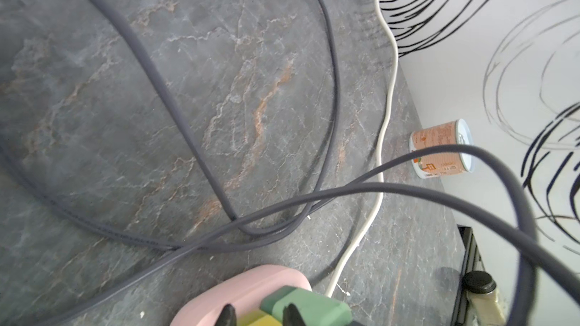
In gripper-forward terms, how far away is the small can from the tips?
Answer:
25.6 centimetres
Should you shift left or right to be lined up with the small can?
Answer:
Right
